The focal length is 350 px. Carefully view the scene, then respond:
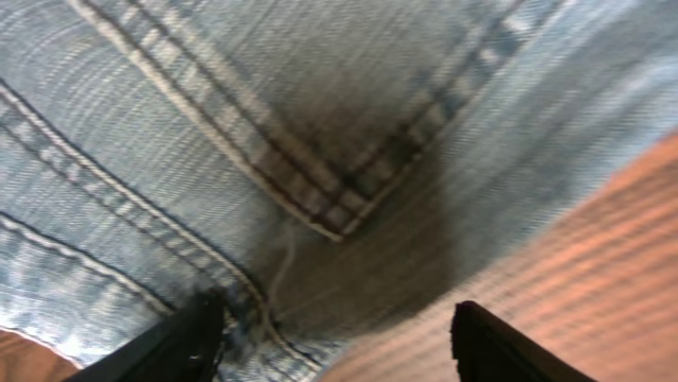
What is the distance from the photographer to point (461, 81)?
0.093m

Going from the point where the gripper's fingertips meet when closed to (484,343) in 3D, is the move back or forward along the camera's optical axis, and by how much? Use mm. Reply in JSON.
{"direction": "back", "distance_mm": 20}

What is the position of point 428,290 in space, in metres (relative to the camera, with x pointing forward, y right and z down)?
(0.116, 0.030, 0.033)

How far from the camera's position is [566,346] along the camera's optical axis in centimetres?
12.2

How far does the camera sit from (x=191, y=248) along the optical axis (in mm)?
104

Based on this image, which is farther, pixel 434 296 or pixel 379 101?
pixel 434 296

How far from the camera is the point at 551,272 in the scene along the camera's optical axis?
0.113 meters

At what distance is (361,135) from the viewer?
0.098m

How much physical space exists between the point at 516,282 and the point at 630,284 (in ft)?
0.123

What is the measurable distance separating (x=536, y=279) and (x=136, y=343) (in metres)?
0.115

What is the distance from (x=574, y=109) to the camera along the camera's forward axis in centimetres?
9.5

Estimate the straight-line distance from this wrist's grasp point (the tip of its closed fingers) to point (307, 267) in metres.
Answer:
0.019

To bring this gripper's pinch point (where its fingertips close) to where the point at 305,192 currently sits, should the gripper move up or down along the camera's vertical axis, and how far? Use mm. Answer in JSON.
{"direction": "up", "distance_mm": 34}

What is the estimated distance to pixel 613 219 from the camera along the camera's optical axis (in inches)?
4.18

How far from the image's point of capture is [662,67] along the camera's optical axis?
0.090 metres

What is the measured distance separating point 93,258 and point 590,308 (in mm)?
162

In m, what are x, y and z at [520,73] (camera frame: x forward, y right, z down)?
(0.093, 0.049, -0.032)

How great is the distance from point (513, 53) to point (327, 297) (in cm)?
8.9

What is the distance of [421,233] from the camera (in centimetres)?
10.8

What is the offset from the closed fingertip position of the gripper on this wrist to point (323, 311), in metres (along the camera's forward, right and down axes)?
(0.018, -0.005, 0.006)

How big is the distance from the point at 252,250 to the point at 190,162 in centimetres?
3.2

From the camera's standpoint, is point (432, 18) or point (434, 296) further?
point (434, 296)

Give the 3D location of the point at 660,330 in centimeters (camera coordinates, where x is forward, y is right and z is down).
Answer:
(11.8, 11.0, 4.8)

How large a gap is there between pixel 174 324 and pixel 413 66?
3.35 inches
